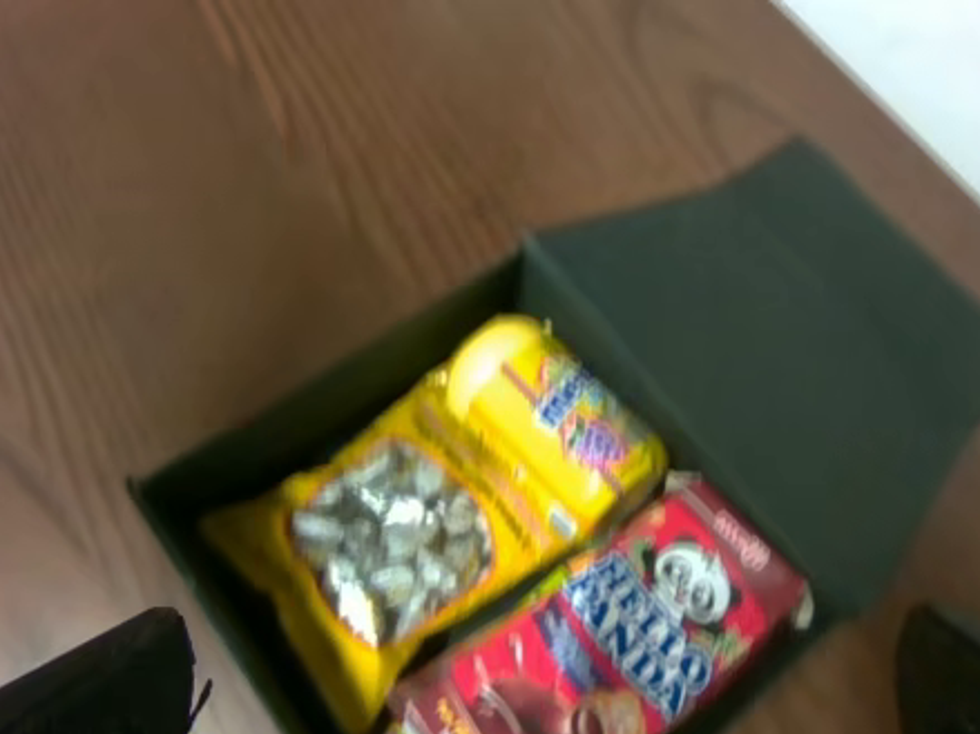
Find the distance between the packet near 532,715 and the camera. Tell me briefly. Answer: Estimated at 0.228 meters.
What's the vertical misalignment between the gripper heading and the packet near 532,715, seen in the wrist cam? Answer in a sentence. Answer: Offset is 0.115 meters down.
